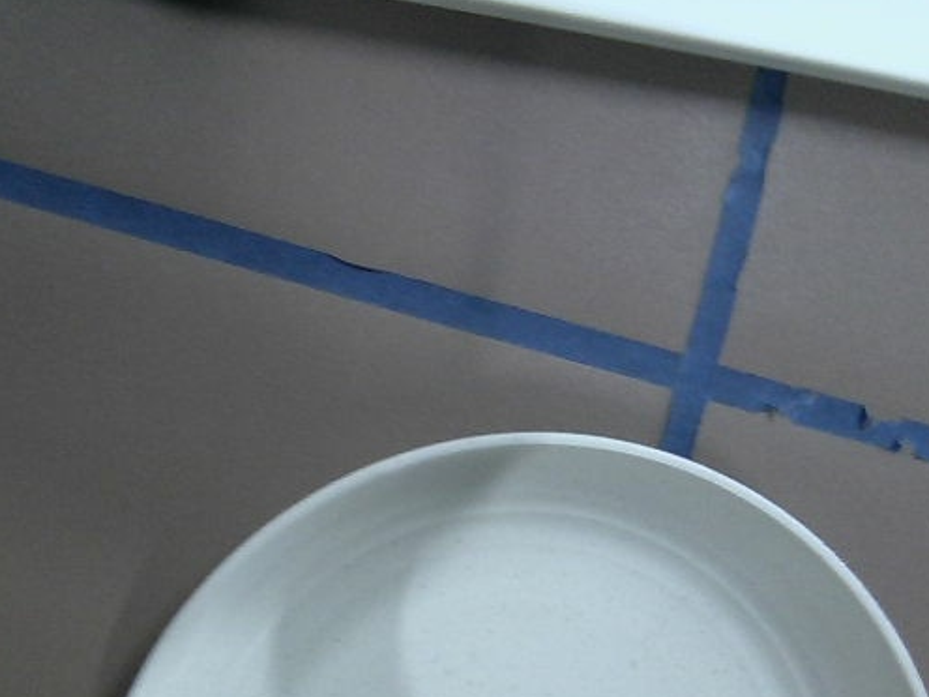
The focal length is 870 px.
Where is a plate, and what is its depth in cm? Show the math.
Position in the image: (590, 589)
Endpoints: (148, 660), (909, 660)
Apparent size = 909 - 148 = 761 px
Physical size ~ 18.1 cm
Distance = focal length * physical size / apparent size = 870 * 18.1 / 761 = 20.7 cm
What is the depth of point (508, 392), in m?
0.232
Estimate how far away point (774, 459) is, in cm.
23.5
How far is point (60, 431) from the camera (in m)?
0.226
